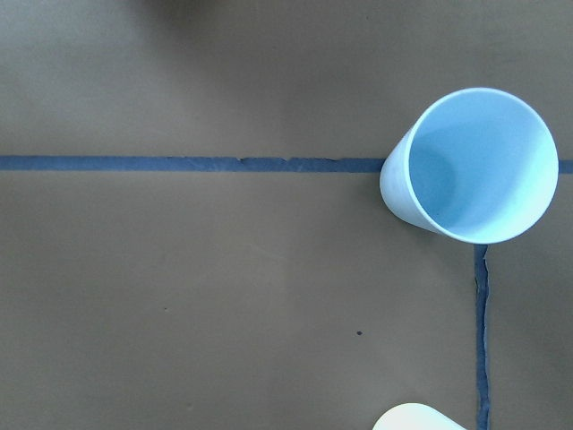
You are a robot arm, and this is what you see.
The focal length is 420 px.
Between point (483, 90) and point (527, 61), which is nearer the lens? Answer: point (483, 90)
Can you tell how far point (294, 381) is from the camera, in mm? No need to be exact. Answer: 268 mm
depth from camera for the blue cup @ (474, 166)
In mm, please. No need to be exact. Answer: 255 mm
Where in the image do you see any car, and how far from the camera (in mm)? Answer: I can't see the car here.
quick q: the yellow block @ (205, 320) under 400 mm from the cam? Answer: I don't see any yellow block in this image.
